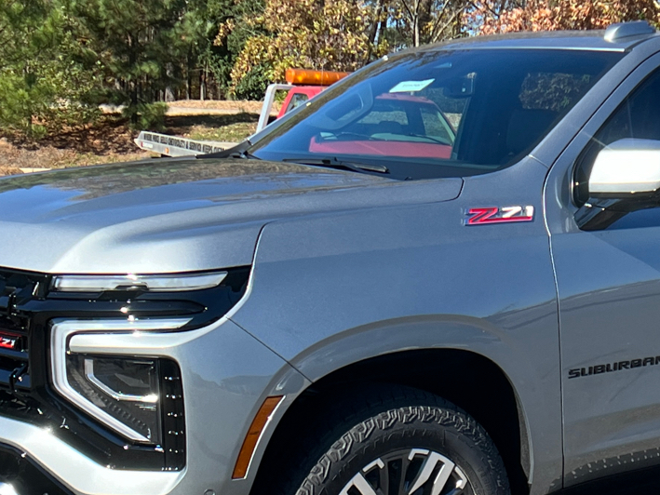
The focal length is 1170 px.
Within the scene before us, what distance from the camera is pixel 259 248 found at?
309 centimetres

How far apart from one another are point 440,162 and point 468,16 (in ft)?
69.3

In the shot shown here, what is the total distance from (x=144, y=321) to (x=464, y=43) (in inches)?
87.2

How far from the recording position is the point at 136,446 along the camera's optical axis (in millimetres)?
3021

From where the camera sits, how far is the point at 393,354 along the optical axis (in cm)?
326

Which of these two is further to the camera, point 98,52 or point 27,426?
point 98,52

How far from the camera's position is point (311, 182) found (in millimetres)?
3610

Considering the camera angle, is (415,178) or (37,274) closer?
(37,274)

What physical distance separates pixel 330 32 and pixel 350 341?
72.4ft

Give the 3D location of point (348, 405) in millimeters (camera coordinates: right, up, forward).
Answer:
(53, -437, 3237)

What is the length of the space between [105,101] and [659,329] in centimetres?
2556

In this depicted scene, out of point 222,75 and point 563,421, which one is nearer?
point 563,421

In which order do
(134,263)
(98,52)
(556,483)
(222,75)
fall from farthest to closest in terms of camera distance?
1. (222,75)
2. (98,52)
3. (556,483)
4. (134,263)

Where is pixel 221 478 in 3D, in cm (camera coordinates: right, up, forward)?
(-28, -59, 304)

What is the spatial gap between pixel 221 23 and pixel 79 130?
25.5 feet

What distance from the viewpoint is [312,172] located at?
152 inches

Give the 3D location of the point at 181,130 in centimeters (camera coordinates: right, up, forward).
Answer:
(-366, 292, 3020)

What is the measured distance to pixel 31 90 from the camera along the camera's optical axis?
2521 centimetres

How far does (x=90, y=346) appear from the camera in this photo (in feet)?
9.88

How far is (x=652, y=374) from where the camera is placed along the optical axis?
3.67 meters

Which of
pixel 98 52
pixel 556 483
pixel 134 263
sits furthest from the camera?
pixel 98 52

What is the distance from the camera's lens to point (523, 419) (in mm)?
3472

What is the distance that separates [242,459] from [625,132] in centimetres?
170
